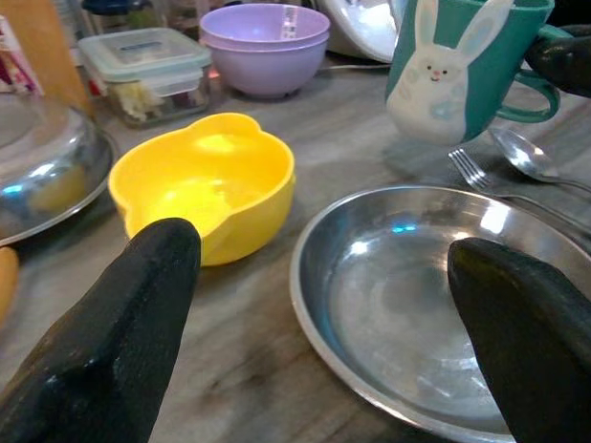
Does pixel x=297, y=96 or the fork near x=476, y=174 sit farther from the camera?
=> Pixel x=297, y=96 sits farther back.
Does pixel x=276, y=413 or the spoon near x=529, y=155 sit farther from the camera?
=> The spoon near x=529, y=155 sits farther back.
Does pixel x=215, y=54 or pixel x=322, y=385 sit farther from the camera?
=> Pixel x=215, y=54 sits farther back.
Does pixel x=426, y=94 or pixel x=217, y=333 sit farther from the camera?
=> Pixel x=426, y=94 sits farther back.
Please estimate how far the spoon near x=529, y=155 lies from the fork near x=476, y=174.
=> About 1.8 in, straight-line.
depth from camera for pixel x=233, y=123
=> It's about 10.7 in away.
